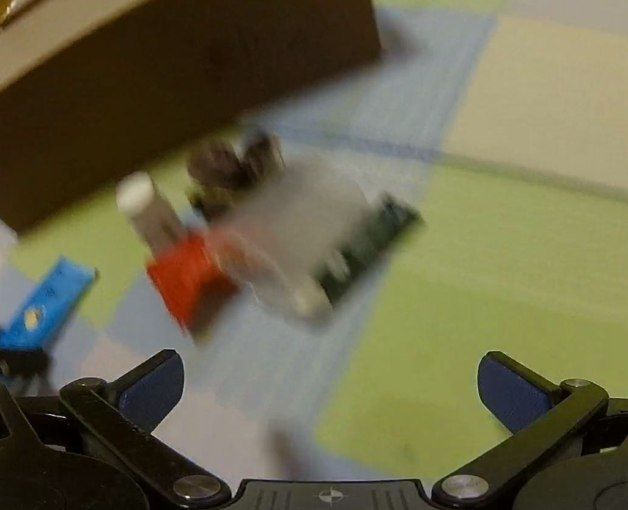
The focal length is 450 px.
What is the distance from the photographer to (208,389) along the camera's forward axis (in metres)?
0.22

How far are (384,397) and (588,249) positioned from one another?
128 mm

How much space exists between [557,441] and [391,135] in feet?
0.79

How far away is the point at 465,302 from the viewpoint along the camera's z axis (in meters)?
0.21

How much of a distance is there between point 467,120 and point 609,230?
11.5 cm

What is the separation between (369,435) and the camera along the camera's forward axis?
18.8 cm

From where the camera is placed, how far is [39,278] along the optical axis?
29.7 cm

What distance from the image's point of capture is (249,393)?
8.39 inches

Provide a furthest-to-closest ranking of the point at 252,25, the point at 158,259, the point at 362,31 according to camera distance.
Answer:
the point at 362,31 > the point at 252,25 > the point at 158,259

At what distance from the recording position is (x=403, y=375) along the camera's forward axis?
0.20m

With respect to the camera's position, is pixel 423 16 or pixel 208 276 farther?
pixel 423 16

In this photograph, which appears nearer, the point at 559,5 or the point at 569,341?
the point at 569,341

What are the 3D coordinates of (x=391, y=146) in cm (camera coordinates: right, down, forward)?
(4.8, -6.7, 27.5)

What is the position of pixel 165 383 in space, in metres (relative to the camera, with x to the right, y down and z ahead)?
(-0.040, 0.035, 0.116)

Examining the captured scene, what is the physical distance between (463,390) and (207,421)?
0.12m

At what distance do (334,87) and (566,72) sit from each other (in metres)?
0.17

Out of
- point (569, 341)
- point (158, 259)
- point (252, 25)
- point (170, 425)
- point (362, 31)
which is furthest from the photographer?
point (362, 31)

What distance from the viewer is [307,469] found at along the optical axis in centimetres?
18.6

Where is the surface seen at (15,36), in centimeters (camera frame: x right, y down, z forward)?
(-34.5, -24.7, 39.8)

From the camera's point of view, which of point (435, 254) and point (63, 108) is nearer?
point (435, 254)

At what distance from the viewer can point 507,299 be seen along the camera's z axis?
8.06 inches

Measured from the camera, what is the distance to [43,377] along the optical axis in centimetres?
24.8

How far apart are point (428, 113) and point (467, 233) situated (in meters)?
0.10
